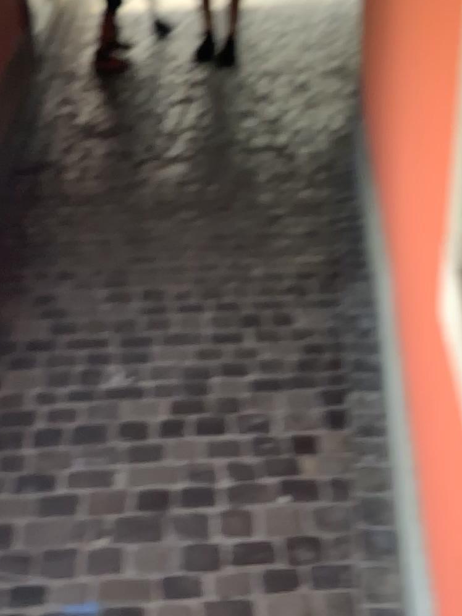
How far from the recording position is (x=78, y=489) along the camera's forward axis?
2376 millimetres

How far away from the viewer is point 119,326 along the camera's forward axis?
3.05m

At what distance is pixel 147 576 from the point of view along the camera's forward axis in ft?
6.92

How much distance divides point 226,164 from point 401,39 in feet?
5.75

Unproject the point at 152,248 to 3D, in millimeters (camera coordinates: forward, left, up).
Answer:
(3545, 279, 214)

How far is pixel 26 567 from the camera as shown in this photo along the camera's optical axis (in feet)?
7.05

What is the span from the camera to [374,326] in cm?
301

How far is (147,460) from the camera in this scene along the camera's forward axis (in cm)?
247

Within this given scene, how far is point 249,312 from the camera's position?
3.11 meters

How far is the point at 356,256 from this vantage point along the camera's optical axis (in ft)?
11.3

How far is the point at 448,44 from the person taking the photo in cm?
162

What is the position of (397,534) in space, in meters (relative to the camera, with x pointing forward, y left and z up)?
(2.18, -0.36, -0.49)

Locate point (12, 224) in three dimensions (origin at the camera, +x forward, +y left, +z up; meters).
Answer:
(3.74, 0.81, 0.31)
